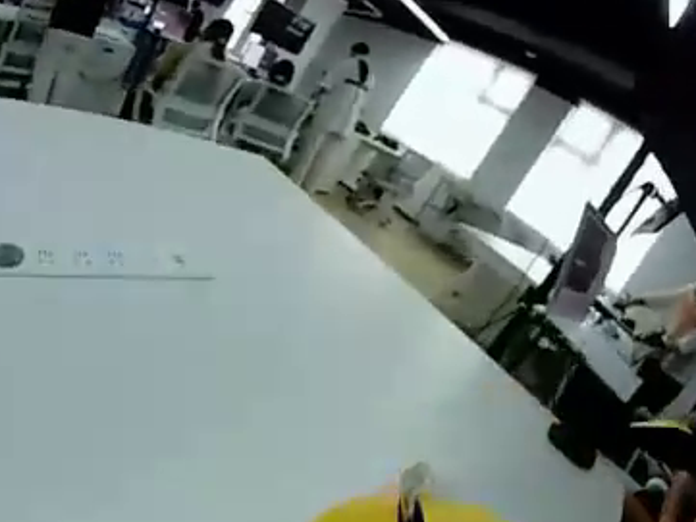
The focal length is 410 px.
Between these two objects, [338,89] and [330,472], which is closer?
[330,472]

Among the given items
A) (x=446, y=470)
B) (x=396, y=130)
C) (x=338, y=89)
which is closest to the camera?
(x=446, y=470)

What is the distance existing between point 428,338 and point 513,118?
4964 mm

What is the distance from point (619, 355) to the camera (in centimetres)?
84.0

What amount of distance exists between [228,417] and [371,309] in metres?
0.348

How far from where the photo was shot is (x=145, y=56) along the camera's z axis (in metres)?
2.599

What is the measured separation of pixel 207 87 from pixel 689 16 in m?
2.470

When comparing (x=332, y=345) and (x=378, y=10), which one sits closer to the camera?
(x=332, y=345)

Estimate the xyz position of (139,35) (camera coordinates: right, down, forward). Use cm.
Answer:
(-167.4, -177.2, 253.0)

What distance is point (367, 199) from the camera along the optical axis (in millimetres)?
4701

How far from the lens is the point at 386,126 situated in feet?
18.899

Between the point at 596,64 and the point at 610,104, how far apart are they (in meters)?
0.905

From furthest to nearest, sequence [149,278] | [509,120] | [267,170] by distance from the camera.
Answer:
[509,120], [267,170], [149,278]

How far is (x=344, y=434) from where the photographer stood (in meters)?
0.347

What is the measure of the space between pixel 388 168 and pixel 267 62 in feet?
6.787

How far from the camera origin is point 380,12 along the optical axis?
570.3 centimetres

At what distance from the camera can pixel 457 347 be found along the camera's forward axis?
0.652m

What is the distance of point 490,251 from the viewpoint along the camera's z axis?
2060 millimetres

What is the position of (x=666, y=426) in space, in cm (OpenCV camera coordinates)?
(18.3, 9.4, 16.9)

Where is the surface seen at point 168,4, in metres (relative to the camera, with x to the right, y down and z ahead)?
(-1.474, -2.022, 2.521)

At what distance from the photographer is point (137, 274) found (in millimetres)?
395

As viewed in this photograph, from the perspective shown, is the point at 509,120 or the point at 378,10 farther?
the point at 378,10

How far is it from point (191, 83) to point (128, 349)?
238.2 cm
